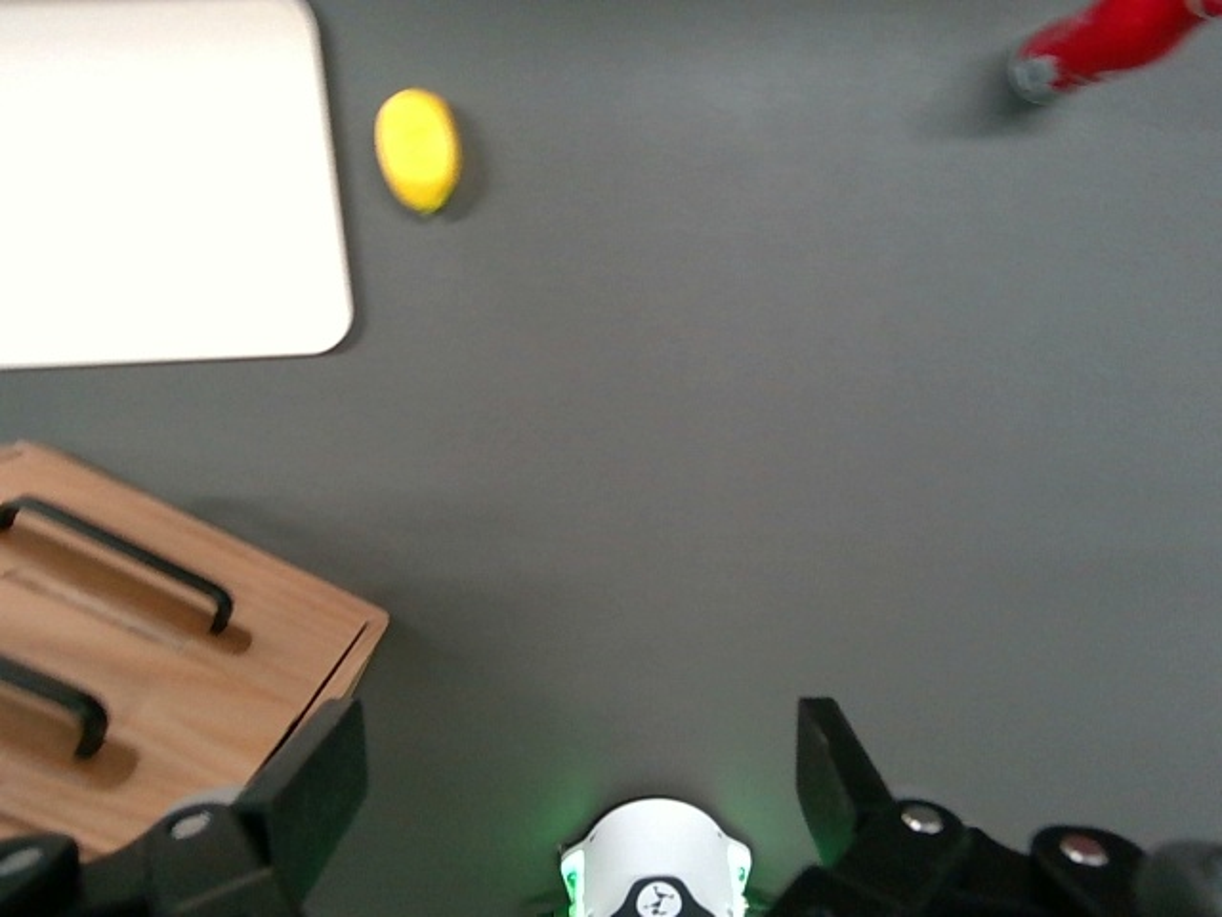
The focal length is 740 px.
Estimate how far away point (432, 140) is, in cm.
52.5
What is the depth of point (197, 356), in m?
0.60
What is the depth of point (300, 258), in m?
0.58
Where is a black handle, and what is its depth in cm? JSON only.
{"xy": [35, 682], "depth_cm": 38.9}
